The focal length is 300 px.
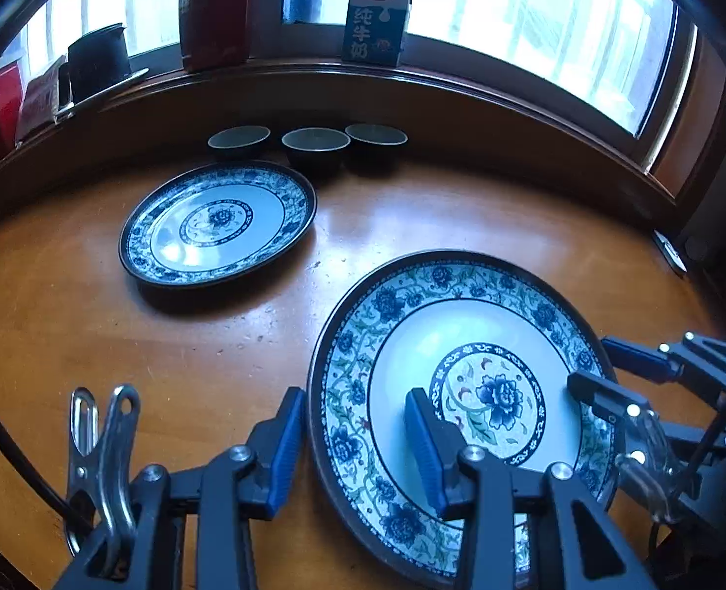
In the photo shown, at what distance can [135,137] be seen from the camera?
0.785ft

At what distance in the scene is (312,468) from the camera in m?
0.113

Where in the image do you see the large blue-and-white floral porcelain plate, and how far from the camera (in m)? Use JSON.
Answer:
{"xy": [469, 327], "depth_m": 0.156}

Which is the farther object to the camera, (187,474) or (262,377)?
(262,377)

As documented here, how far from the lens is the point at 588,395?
122 mm

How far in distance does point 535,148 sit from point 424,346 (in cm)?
31.3

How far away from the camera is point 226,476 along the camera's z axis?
0.211ft

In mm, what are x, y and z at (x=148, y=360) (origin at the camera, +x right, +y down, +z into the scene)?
(-117, 34, 131)

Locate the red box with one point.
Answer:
[214,21]

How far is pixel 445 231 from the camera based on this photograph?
0.224 metres

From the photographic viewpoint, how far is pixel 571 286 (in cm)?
21.3

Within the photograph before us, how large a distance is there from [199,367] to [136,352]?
0.148 feet

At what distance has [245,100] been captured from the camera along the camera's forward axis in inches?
9.64

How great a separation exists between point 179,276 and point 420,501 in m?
0.177

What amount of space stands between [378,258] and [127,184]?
10.92 inches

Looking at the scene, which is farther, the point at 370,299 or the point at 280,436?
the point at 370,299

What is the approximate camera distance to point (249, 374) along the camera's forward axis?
0.451ft

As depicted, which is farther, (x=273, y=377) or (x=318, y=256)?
(x=318, y=256)

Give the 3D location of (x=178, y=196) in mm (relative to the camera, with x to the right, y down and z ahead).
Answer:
(-155, -87, 210)
